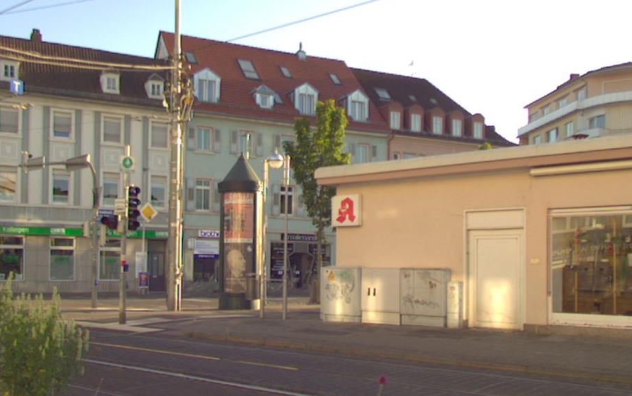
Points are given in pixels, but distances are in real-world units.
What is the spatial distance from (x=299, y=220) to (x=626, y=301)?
32.8 metres

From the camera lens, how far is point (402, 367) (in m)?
10.5

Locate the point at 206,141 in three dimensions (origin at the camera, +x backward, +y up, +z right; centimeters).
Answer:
(-4485, 355, -714)

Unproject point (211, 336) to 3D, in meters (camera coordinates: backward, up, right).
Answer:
(-13.71, -2.72, -2.11)

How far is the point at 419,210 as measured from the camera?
1728 cm

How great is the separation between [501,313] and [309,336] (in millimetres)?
4597

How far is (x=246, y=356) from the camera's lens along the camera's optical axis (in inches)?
443

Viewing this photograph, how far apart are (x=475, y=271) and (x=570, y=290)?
2.08 meters

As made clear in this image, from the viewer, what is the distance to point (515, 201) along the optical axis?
622 inches

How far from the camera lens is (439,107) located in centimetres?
5795

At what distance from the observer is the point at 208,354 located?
11370 millimetres

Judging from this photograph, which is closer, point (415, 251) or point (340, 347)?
point (340, 347)

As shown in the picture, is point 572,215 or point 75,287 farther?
point 75,287

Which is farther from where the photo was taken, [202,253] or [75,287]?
[202,253]

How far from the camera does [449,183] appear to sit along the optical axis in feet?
55.3

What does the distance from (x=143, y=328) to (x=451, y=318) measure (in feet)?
23.9

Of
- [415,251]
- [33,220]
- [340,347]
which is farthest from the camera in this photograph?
[33,220]

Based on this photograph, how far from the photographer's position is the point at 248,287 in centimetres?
1917

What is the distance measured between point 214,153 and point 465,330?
1202 inches

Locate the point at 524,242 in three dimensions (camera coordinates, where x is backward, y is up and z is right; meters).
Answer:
(-15.72, -0.97, 4.64)

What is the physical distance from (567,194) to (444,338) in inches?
159

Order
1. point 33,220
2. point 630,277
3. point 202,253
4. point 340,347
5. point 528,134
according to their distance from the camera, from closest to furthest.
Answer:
point 340,347 < point 630,277 < point 33,220 < point 202,253 < point 528,134

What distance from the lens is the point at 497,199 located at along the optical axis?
1608 cm
